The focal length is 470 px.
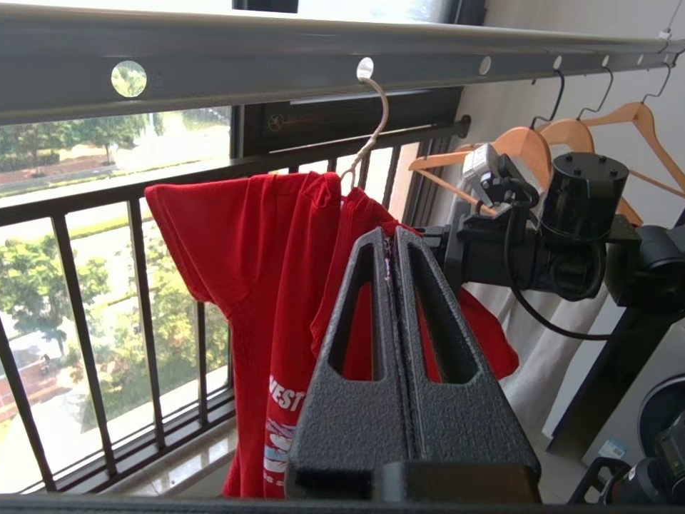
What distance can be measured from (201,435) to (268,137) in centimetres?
87.0

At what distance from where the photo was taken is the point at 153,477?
49.39 inches

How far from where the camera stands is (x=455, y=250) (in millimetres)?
408

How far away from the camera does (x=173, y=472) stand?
126.7 cm

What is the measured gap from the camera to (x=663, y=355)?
54.88 inches

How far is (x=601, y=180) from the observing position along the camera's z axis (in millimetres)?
345

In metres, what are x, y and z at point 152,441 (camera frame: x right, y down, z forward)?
(-0.522, 0.508, 1.275)

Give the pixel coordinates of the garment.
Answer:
(262, 258)

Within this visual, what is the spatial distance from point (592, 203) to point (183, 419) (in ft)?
4.204

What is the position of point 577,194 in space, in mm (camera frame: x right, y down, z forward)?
(181, -48, 355)

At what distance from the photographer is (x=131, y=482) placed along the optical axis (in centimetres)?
123.3

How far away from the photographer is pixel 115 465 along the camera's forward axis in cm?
121.3

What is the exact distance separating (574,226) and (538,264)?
0.138 feet

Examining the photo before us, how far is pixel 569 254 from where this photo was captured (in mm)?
384
